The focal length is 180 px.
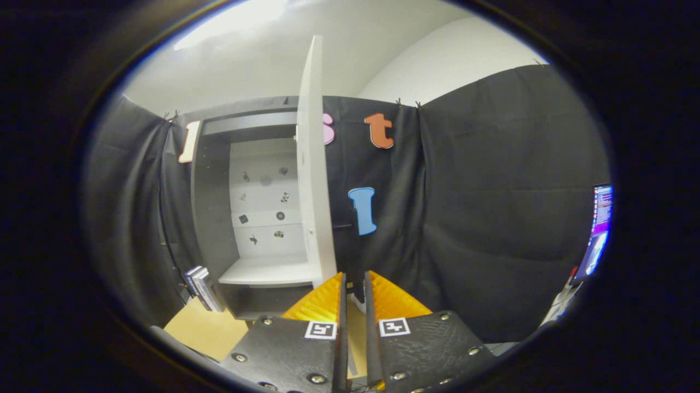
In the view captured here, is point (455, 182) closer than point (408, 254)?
Yes

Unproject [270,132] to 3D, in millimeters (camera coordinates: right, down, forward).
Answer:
(-320, -315, 588)

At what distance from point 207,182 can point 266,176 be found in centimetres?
30.0

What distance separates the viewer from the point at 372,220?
110.5 cm

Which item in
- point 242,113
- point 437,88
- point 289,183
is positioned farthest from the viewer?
point 437,88

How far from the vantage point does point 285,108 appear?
486mm

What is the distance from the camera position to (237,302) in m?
0.52

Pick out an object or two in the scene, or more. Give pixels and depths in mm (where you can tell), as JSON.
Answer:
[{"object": "white shelf", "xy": [268, 271], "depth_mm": 562}, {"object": "tan tabletop", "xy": [205, 327]}, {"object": "cabinet", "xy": [249, 218], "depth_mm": 726}]

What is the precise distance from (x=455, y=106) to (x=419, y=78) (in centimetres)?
66.9

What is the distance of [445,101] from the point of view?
2.901 feet

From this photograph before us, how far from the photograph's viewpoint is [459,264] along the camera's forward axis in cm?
91.1

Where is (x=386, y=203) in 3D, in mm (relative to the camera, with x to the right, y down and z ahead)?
(210, -2, 1133)

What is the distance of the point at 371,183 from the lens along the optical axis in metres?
1.08

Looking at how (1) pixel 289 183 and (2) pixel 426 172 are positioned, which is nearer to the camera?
(1) pixel 289 183

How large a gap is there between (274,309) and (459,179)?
121.1 cm

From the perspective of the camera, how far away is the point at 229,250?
0.61 m

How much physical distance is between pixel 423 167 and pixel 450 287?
985mm

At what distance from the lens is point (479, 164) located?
766 mm
